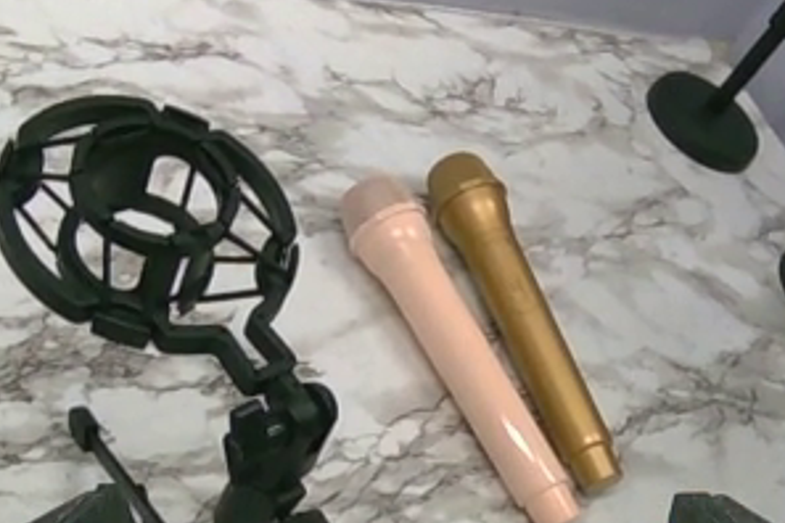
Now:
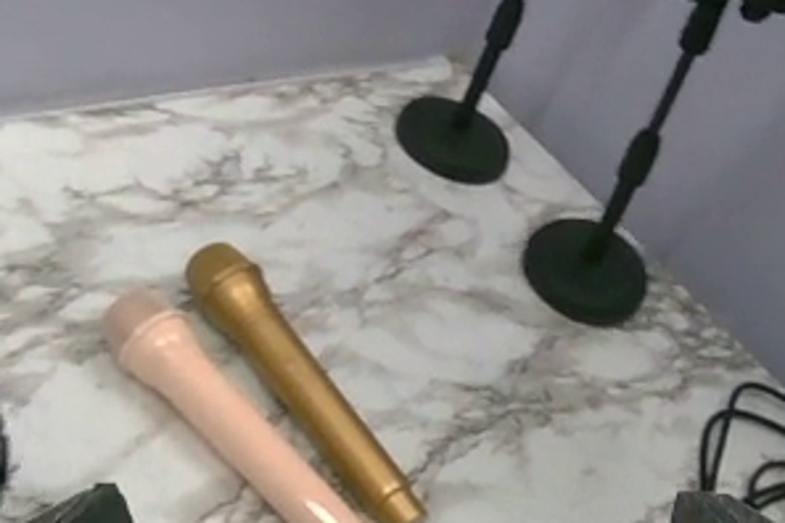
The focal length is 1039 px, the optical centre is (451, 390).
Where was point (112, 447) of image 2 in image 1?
[325, 325]
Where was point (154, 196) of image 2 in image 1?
[407, 98]
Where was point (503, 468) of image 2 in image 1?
[698, 454]
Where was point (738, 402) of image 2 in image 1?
out of view
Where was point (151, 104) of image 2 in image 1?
[420, 11]
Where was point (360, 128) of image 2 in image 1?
[614, 86]
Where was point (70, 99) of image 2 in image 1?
out of view
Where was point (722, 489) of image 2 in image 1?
out of view
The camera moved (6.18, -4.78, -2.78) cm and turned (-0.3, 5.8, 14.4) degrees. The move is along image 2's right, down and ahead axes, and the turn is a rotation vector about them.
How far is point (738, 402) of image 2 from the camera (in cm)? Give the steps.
Same point in image 1: out of view, so can't triangulate
Depth: about 85.0 cm
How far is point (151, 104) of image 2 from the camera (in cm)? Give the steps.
Same point in image 1: (420, 11)
Lens distortion: small
Without the rotation = (420, 11) rotated by (0.3, -5.8, -14.4) degrees = (219, 33)
Disparity in y = 33 - 104 = -71 px
Pixels from centre = 33 - 390 = -357 px
Depth = (focal length * move down - pixels from centre * move ahead) / disparity = (1039 * (-4.78) - (-357) * (-2.78)) / (-71) = (-4966.42 - 992.46) / (-71) = -5958.88 / (-71) = 83.9 cm
